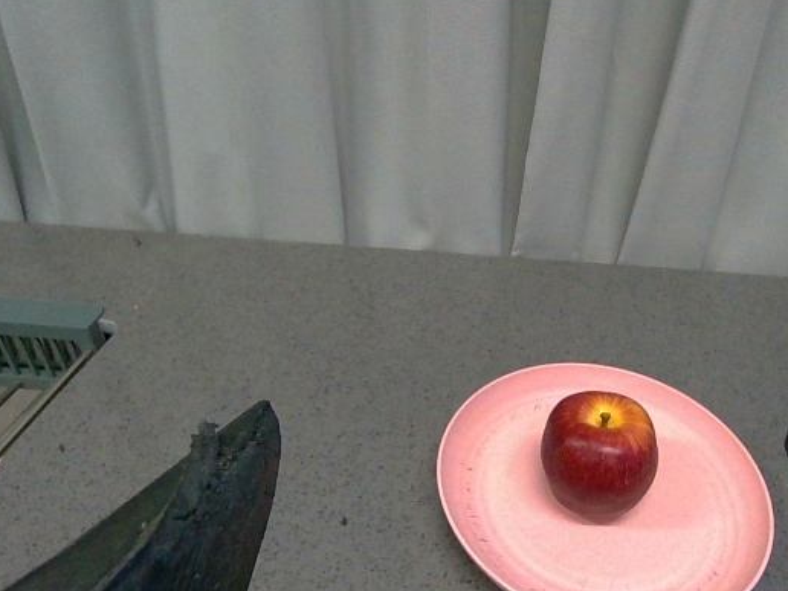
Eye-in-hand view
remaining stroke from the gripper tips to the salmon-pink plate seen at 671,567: 17 centimeters.
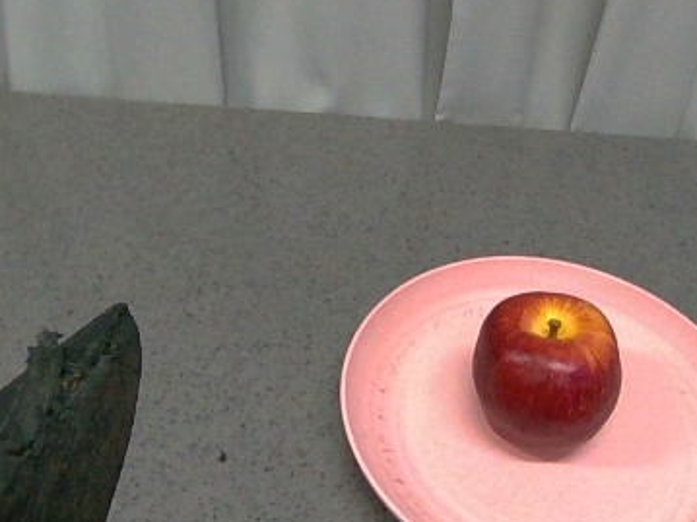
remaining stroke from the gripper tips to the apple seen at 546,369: 20 centimeters.
